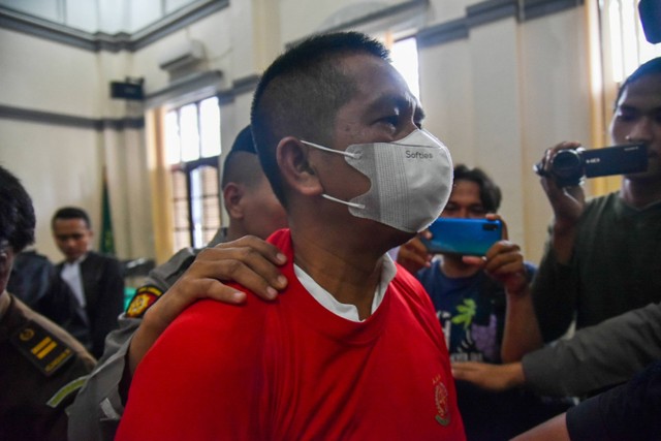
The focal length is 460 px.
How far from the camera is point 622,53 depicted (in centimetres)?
296

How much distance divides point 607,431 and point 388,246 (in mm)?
536

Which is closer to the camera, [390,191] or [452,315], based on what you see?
[390,191]

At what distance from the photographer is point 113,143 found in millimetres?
6758

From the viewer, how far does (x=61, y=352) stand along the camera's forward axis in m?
1.20

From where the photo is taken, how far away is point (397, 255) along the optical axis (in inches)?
60.7

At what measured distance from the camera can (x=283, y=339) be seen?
72cm

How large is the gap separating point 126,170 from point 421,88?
4.85m

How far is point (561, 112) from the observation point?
3.22m

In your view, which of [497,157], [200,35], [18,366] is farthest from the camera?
[200,35]

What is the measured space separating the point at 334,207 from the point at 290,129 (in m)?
0.17

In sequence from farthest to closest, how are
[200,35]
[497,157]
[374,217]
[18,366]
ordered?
[200,35] > [497,157] > [18,366] > [374,217]

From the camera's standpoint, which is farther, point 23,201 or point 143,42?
point 143,42

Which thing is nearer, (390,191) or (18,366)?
(390,191)

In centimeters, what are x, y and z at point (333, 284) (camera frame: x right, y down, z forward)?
(0, 12, 84)

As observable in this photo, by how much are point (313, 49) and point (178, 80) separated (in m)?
5.70

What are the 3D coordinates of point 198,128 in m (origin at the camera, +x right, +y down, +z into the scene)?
(-1.78, -1.24, 6.23)

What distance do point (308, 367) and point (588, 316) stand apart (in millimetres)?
1060

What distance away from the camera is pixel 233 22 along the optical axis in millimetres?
5156

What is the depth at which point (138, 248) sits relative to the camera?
6.78 metres

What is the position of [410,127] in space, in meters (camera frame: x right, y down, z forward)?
(0.15, -0.17, 0.86)

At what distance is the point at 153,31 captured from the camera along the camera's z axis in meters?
6.38

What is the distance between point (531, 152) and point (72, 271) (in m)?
3.33
